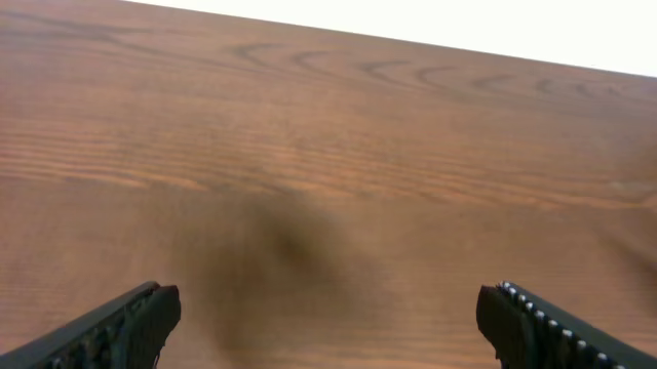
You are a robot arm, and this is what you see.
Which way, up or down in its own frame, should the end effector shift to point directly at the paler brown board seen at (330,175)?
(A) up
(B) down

B

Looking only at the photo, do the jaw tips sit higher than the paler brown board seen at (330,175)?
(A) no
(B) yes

A

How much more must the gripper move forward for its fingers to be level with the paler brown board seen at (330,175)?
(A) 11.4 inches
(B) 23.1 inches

A

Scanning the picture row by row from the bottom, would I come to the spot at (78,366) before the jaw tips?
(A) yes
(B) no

A

